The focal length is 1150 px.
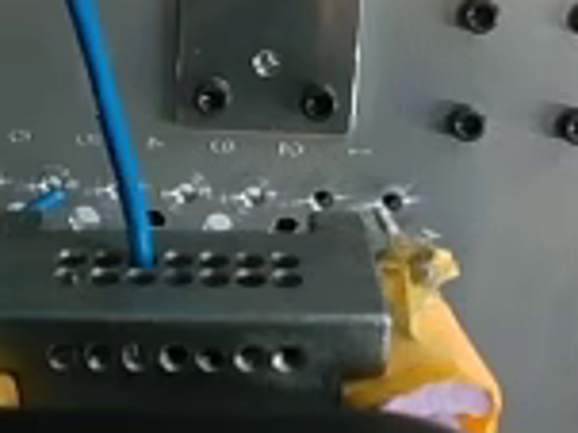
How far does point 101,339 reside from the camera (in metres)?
0.116

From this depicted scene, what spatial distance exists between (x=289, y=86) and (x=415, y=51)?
0.039 m

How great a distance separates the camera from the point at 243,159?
1.179ft

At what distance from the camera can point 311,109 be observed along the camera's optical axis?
346mm

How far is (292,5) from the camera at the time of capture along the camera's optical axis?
34.1cm

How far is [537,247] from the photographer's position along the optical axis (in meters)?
0.366

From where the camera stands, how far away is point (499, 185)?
0.361 meters

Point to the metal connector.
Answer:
(170, 304)

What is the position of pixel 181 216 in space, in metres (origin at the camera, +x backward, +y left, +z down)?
(-0.363, 0.034, 0.000)

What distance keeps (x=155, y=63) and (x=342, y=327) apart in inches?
9.60

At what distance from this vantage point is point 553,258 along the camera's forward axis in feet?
1.204

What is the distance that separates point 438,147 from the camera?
35.8 cm

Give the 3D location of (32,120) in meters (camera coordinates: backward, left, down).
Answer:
(-0.340, 0.077, -0.029)
